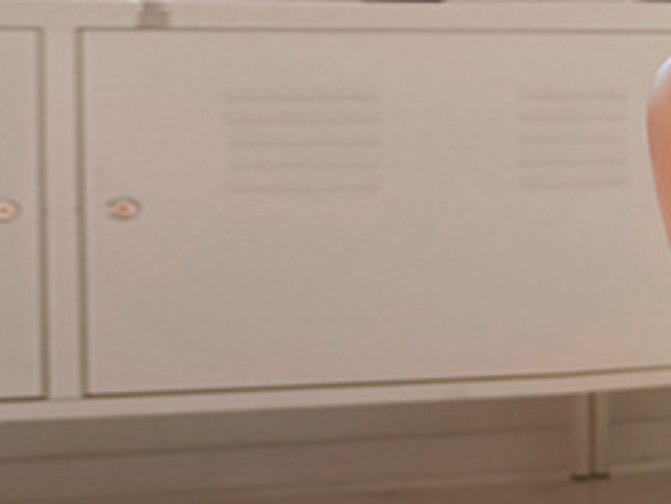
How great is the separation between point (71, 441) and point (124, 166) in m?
0.53

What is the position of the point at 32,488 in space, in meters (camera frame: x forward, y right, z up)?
(2.74, -0.35, -0.27)

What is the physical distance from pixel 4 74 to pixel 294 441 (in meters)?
0.73

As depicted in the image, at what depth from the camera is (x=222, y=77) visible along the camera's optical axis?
2.34 metres

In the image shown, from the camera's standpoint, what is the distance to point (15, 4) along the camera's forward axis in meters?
2.27

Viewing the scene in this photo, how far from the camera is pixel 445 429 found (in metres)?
2.90

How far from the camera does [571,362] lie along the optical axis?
2.50 meters

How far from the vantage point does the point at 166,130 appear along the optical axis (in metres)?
2.33

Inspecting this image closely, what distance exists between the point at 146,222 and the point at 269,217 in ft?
0.41

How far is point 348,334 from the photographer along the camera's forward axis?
241 centimetres

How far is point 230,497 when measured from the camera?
9.17 feet

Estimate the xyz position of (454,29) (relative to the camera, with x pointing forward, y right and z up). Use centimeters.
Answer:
(240, 12, 23)

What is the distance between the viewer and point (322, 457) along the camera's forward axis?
284cm

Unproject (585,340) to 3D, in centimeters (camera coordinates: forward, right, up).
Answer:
(250, 27, -9)

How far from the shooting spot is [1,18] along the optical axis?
7.43 ft

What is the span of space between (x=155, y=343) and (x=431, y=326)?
0.29 metres

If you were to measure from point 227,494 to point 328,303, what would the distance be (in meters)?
0.48
